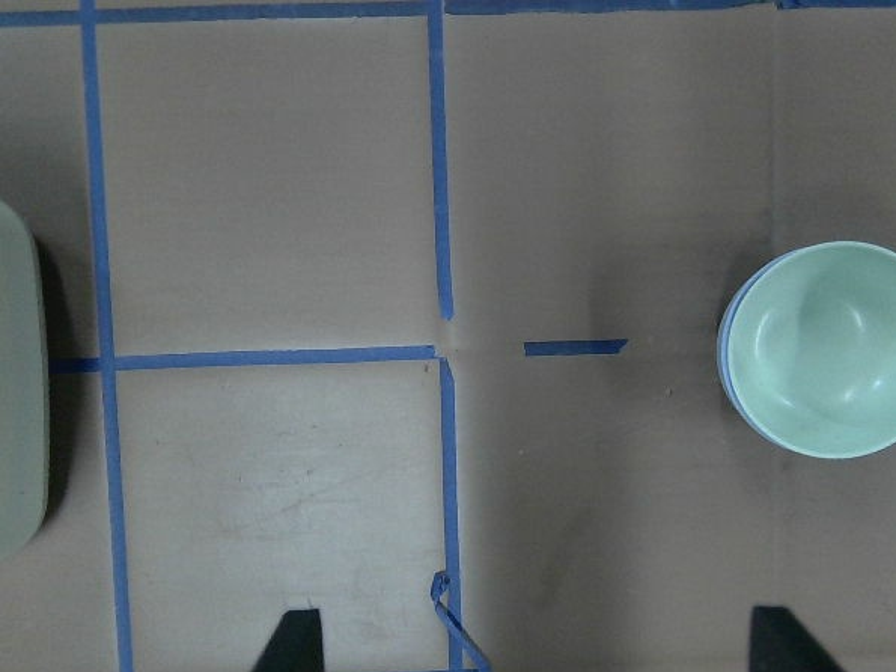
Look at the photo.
To bring the tool in line with the green bowl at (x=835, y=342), nudge it right.
The green bowl has a depth from the camera of 0.48 m.
